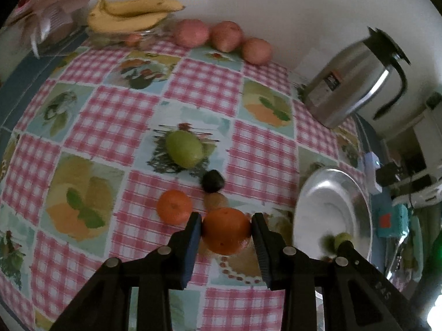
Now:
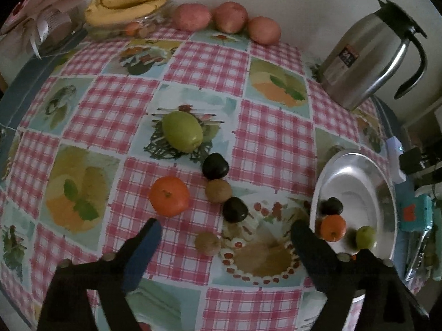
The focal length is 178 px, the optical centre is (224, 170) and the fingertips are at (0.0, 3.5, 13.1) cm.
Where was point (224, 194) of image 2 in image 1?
[222, 205]
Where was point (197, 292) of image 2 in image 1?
[197, 292]
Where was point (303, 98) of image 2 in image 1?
[289, 119]
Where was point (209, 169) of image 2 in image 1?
[209, 184]
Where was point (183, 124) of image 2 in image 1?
[185, 144]
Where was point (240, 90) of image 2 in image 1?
[233, 110]
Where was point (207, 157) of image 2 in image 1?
[206, 173]
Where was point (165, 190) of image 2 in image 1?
[171, 202]
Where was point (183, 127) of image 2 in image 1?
[186, 146]
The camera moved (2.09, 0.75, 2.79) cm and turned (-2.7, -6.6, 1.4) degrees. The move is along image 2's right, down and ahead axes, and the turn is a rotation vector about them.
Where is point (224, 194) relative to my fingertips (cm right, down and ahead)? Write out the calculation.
In image 1: (222, 205)
Lens distortion: small
Corrected for the turn = (222, 205) rotated by (2.7, 6.6, -1.4) degrees = (243, 196)
Parallax in x = 243 − 224 = 19 px
Pixels from centre = 243 − 224 = 19 px
Depth = (focal length × move right − pixels from centre × move ahead) ÷ parallax = (178 × 2.09 − 19 × 2.79) ÷ 19 = (372.02 − 53.01) ÷ 19 = 319.01 ÷ 19 = 16.8 cm
Right of the camera = (x − centre x) × depth ÷ focal length = (224 − 224) × 16.8 ÷ 178 = 0.0 cm
Down from the camera = (y − centre y) × depth ÷ focal length = (194 − 170) × 16.8 ÷ 178 = 2.3 cm
From the fingertips = (right, down, depth) − fingertips = (0.0, 2.3, 16.8) − (0.0, 3.5, 13.1) = (0.0, -1.2, 3.7) cm
Between the fingers? no
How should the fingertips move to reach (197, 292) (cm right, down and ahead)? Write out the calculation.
In image 1: (197, 292)
Lens distortion: noticeable, but triangulation still works here
Corrected for the turn = (197, 292) rotated by (2.7, 6.6, -1.4) degrees = (221, 279)
Parallax in x = 221 − 197 = 24 px
Pixels from centre = 221 − 224 = -3 px
Depth = (focal length × move right − pixels from centre × move ahead) ÷ parallax = (178 × 2.09 − (-3) × 2.79) ÷ 24 = (372.02 − (-8.37)) ÷ 24 = 380.39 ÷ 24 = 15.8 cm
Right of the camera ≈ -2.9 cm
Down from the camera ≈ 13.3 cm
From the fingertips = (right, down, depth) − fingertips = (-2.9, 13.3, 15.8) − (0.0, 3.5, 13.1) = (-2.9, 9.8, 2.7) cm
Between the fingers? no
